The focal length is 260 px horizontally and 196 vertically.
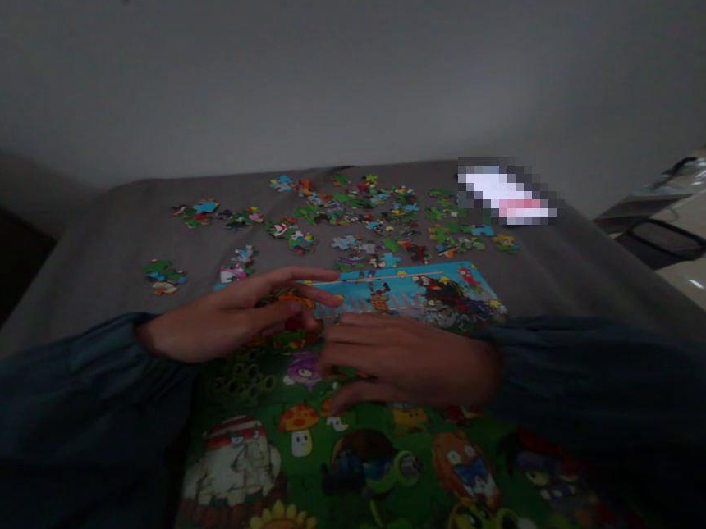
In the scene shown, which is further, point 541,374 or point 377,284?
point 377,284

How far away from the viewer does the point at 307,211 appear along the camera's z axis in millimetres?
369

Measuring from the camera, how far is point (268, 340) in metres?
0.247

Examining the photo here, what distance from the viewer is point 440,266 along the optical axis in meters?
0.324

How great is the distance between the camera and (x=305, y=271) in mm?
219

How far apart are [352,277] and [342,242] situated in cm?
6.6

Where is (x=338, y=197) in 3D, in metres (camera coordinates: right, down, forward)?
(-0.023, -0.138, 0.396)

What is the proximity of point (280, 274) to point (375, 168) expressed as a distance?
350 millimetres

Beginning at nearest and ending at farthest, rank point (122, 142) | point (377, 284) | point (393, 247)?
point (377, 284) → point (393, 247) → point (122, 142)

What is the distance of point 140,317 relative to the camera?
159mm

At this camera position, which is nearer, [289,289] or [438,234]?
[289,289]

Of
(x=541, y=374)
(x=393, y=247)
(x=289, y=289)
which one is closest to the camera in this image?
(x=541, y=374)

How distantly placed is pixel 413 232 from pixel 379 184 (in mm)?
136

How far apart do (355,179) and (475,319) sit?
1.057ft

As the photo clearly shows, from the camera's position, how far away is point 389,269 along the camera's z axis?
31.6 cm

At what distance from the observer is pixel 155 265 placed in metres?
0.291

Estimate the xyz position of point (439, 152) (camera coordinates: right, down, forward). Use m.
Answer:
(0.155, -0.269, 0.474)

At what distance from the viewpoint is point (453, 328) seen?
0.896 feet

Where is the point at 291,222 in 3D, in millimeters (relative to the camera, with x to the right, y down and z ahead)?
(-86, -77, 352)

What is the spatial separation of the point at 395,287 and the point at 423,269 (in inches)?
1.91

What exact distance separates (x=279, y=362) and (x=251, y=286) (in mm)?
103

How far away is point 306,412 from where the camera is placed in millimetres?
210

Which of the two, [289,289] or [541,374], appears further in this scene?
[289,289]
